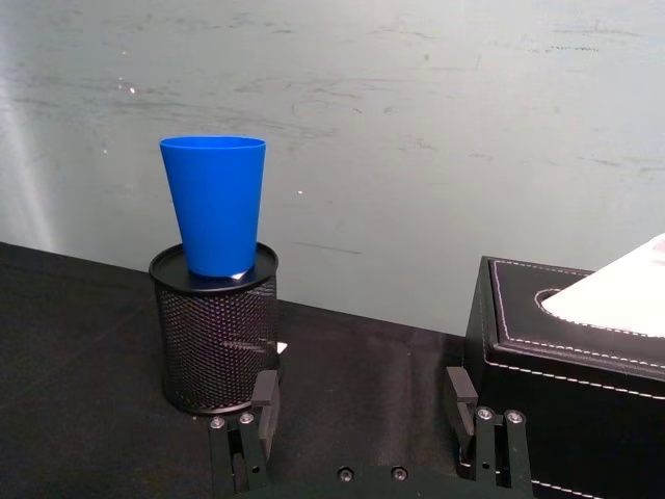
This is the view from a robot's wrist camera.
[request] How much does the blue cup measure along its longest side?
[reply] Somewhere around 9.2 cm.
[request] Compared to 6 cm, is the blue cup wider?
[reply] no
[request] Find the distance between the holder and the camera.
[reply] 24.9 cm.
